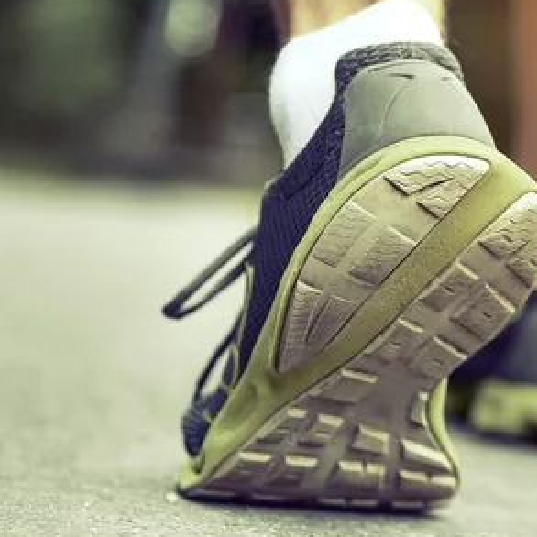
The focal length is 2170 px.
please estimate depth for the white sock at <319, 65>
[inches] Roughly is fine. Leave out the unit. 45
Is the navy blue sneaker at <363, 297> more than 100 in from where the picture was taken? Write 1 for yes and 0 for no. 0
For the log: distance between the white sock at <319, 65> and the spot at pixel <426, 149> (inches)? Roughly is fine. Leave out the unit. 5
